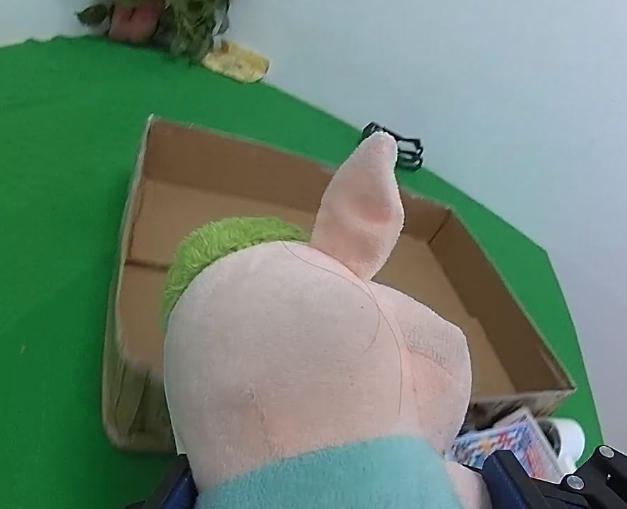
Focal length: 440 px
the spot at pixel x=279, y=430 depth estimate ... 0.10 m
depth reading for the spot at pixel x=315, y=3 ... 1.14 m
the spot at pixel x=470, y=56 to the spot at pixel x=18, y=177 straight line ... 1.09 m
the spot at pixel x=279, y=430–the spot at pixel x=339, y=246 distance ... 0.06 m
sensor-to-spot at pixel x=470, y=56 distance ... 1.06 m
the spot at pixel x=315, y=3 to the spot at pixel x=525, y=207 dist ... 0.87 m
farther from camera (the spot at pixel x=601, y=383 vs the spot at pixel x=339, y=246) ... the spot at pixel x=601, y=383
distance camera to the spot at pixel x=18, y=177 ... 0.46 m
